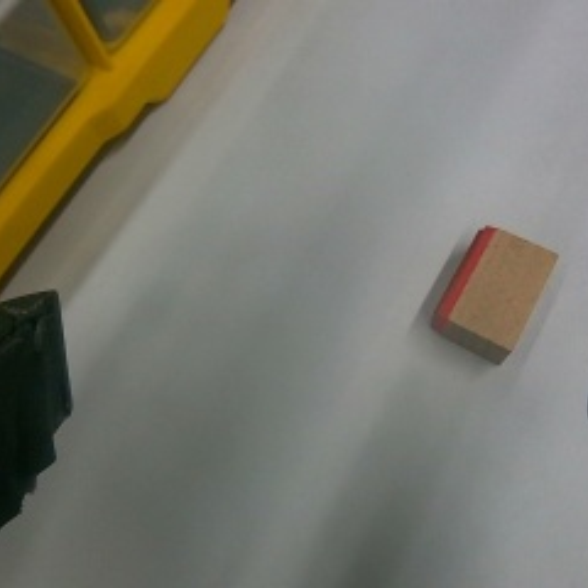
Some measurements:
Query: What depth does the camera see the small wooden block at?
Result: roughly 16.0cm
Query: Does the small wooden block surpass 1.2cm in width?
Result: yes
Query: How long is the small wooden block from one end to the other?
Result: roughly 3.7cm
